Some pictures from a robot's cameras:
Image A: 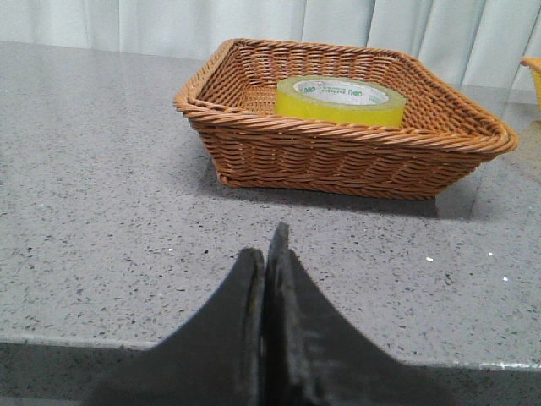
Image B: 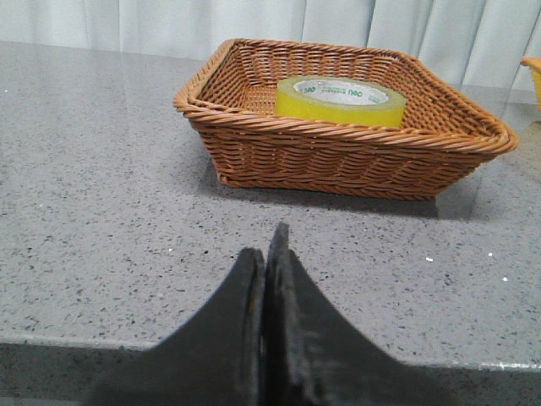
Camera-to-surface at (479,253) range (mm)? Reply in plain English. 272 mm or so.
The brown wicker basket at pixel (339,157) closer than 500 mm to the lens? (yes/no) yes
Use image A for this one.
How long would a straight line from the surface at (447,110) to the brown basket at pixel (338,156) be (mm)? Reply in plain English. 157 mm
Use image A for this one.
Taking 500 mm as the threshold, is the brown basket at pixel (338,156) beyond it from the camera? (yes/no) no
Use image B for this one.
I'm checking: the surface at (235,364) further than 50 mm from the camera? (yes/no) yes
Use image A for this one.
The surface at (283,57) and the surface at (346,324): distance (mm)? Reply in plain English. Roughly 522 mm.
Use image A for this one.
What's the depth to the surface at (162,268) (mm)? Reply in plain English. 229 mm, roughly.
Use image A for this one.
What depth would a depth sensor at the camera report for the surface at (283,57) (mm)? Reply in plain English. Looks like 561 mm.
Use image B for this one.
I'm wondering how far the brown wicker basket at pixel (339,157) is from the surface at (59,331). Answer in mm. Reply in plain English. ~191 mm
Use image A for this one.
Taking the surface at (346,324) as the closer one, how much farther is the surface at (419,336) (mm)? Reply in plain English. Something like 124 mm.
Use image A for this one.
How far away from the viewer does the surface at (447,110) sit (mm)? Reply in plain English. It's roughly 380 mm from the lens.
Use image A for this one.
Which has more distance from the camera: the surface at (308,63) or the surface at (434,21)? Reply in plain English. The surface at (434,21) is further.
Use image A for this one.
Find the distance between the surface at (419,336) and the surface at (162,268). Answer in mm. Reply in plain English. Best guess: 137 mm.
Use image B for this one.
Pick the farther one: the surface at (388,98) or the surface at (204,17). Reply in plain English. Probably the surface at (204,17).
